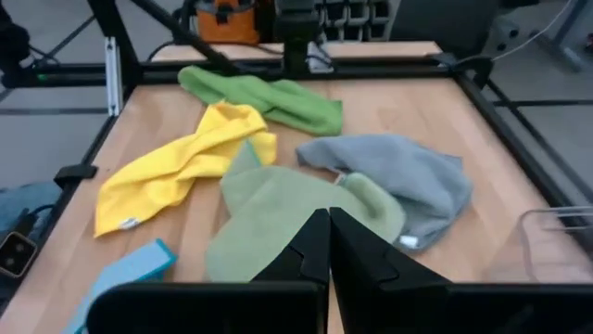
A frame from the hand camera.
(1) In a 1x2 grid whose cells are indexed by increasing x, which cell contains the blue towel @ (143, 265), column 1 or column 0?
[a] column 0
[b] column 1
Solution: a
(2) Suppose the image were accidentally flipped left-to-right. On which side of centre would the blue towel @ (143, 265) then be, left or right?
[a] left
[b] right
Solution: b
